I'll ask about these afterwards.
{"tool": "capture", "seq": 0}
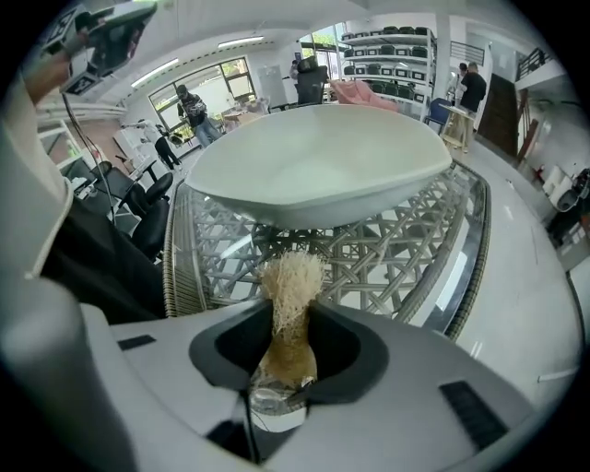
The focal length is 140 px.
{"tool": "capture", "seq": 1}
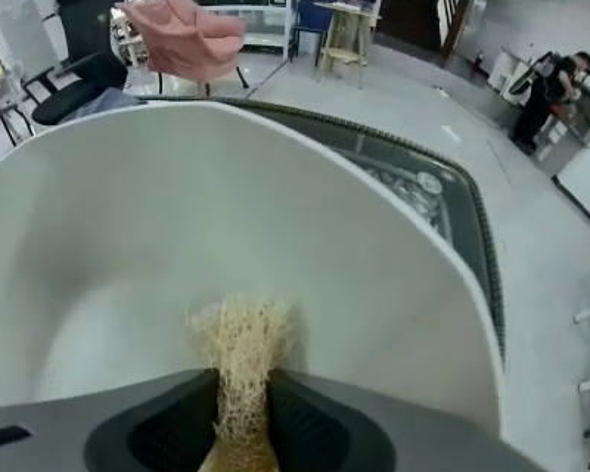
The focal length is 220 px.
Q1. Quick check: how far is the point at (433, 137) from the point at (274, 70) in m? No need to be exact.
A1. Somewhere around 1.7 m.

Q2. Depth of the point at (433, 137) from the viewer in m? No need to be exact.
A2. Roughly 1.8 m.

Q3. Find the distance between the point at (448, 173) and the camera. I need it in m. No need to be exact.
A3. About 0.3 m.

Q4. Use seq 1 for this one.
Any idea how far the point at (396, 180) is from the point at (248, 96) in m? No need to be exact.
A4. ~1.9 m

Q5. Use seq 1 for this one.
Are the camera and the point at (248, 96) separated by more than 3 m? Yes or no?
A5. No.

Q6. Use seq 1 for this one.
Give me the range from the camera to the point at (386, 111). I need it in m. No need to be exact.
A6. Close to 1.9 m.

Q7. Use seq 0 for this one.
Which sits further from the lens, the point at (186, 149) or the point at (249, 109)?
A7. That would be the point at (186, 149).

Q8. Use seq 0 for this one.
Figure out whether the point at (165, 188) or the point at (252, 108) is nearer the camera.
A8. The point at (165, 188).

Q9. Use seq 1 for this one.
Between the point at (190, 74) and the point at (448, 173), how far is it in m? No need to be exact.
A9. ~1.7 m

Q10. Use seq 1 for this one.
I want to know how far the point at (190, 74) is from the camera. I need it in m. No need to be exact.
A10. 1.3 m from the camera.

